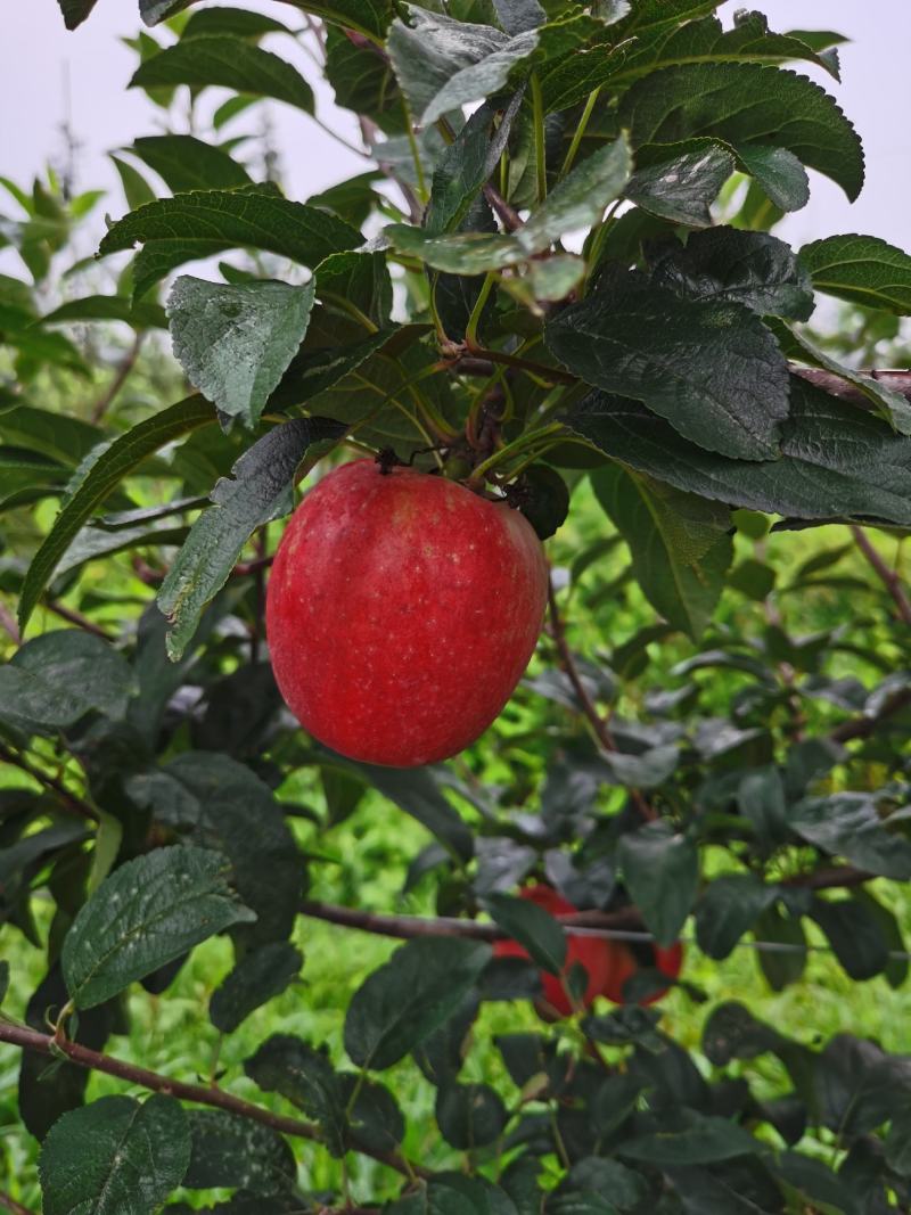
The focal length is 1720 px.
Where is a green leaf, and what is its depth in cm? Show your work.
Pixel: (224, 231)
Edges: (101, 243), (353, 229)
Size in pixels = sqrt((353 - 101)^2 + (243 - 229)^2) = 252 px
Physical size ≈ 6.8 cm
Distance = focal length * physical size / size in pixels = 1720 * 6.8 / 252 = 46.4 cm
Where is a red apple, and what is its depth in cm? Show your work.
Pixel: (402, 612)
Edges: (376, 762), (424, 473)
Size in pixels = sqrt((424 - 376)^2 + (762 - 473)^2) = 293 px
Physical size ≈ 8.4 cm
Distance = focal length * physical size / size in pixels = 1720 * 8.4 / 293 = 49.3 cm
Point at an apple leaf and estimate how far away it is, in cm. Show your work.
Pixel: (236, 520)
Edges: (167, 654), (309, 418)
Size in pixels = sqrt((309 - 167)^2 + (654 - 418)^2) = 275 px
Physical size ≈ 7.0 cm
Distance = focal length * physical size / size in pixels = 1720 * 7.0 / 275 = 43.8 cm
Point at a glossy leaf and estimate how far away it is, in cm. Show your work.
Pixel: (147, 919)
Edges: (65, 977), (224, 863)
Size in pixels = sqrt((224 - 65)^2 + (977 - 863)^2) = 196 px
Physical size ≈ 6.0 cm
Distance = focal length * physical size / size in pixels = 1720 * 6.0 / 196 = 52.7 cm
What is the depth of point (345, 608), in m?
0.485
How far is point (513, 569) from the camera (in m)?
0.494
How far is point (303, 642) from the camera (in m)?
0.498
